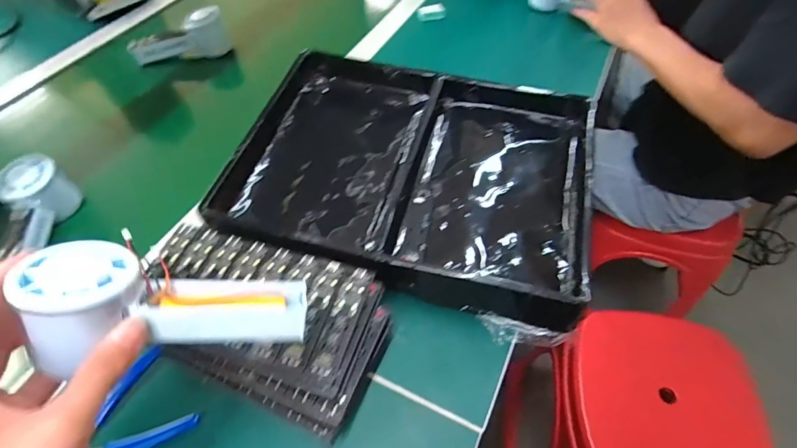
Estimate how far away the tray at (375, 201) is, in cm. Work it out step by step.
Opposite edges: (199, 205), (589, 296)
Real size: about 46.2 cm
Apparent size = sqrt((589 - 199)^2 + (296 - 205)^2) = 400 px
Focal length: about 420 px
Distance = focal length * real size / apparent size = 420 * 46.2 / 400 = 48.5 cm
